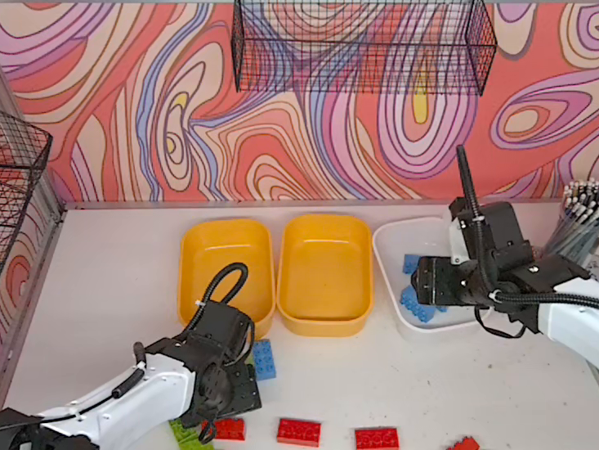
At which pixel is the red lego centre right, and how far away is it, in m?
(368, 441), 0.901 m
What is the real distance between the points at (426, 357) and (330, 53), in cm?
54.7
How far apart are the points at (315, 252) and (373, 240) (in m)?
0.121
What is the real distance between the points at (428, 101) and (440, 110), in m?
0.035
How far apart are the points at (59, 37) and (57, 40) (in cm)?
0.8
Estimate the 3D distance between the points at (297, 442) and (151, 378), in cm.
37.5
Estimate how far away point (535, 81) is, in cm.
108.4
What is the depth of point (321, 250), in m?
1.151
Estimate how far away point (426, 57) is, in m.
1.058
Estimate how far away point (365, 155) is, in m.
1.216
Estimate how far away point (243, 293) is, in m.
0.843
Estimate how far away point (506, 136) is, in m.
1.180
